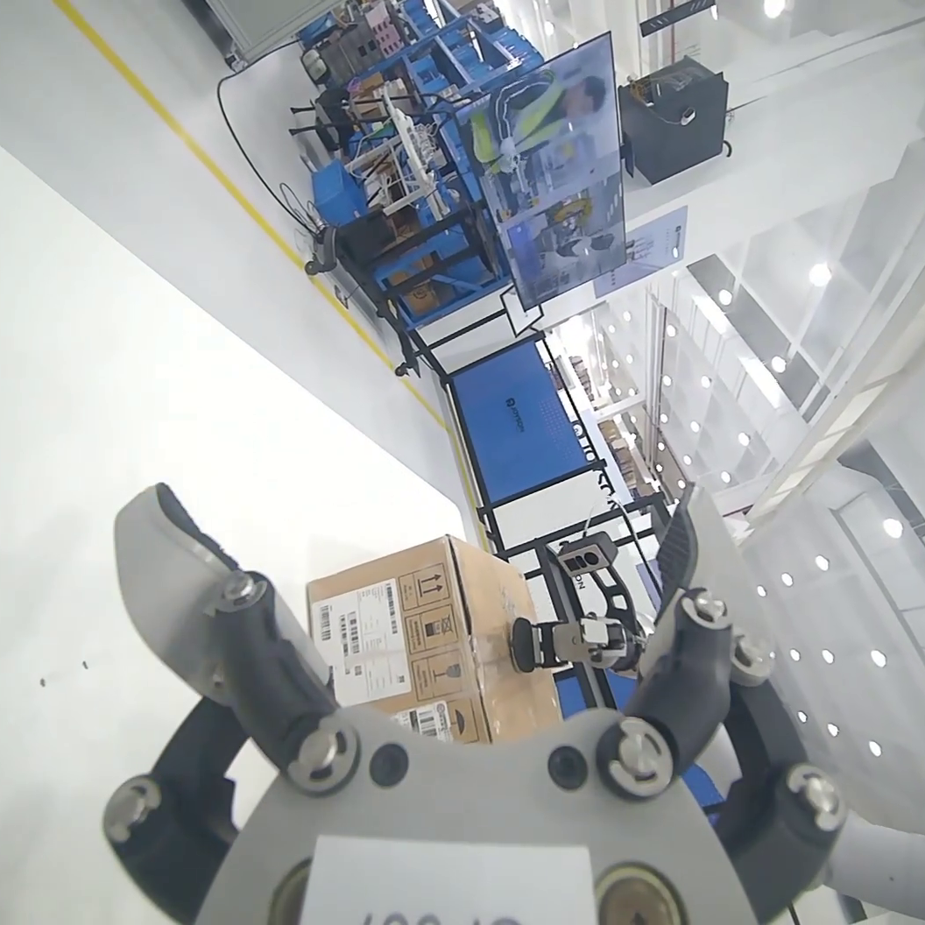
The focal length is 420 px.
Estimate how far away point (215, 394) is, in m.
0.397
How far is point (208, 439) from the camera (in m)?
0.370
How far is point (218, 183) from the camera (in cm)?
174.7
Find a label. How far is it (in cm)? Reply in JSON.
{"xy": [359, 627], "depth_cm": 39.0}
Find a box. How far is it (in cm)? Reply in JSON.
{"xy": [410, 631], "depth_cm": 37.3}
